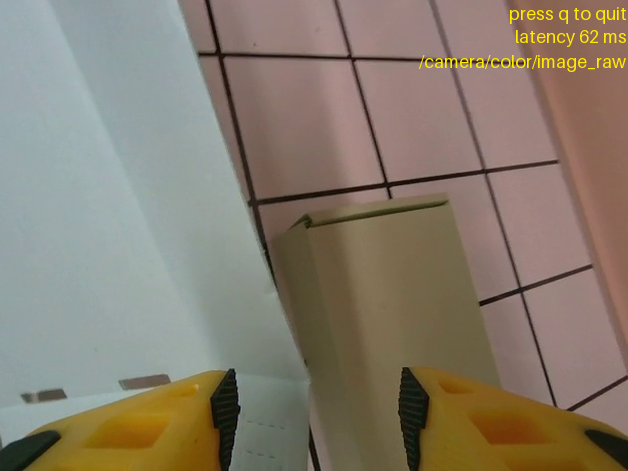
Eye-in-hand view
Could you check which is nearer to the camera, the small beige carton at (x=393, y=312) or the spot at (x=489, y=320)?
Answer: small beige carton at (x=393, y=312)
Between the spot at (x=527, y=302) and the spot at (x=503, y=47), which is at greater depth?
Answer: spot at (x=503, y=47)
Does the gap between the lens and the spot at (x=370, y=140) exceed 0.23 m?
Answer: yes
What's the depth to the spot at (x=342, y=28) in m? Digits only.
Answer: 0.31
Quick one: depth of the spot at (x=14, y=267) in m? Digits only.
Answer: 0.19
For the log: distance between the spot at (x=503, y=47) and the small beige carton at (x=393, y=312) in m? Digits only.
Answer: 0.30
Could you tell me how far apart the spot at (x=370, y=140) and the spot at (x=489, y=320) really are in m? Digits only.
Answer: 0.16
